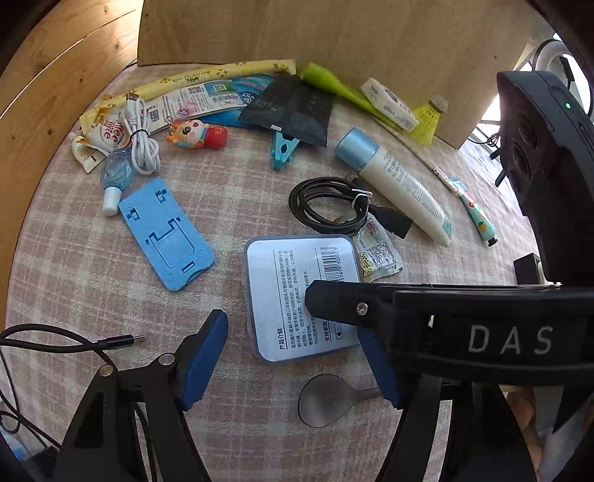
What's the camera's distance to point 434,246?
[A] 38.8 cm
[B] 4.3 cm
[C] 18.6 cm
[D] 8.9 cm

[C]

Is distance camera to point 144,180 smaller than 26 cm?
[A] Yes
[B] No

[A]

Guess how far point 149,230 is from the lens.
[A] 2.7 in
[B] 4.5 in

[B]

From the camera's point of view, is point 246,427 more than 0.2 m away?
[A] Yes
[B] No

[B]

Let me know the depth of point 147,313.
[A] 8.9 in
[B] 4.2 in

[B]

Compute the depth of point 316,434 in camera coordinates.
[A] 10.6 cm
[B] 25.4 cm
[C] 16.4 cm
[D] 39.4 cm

[A]

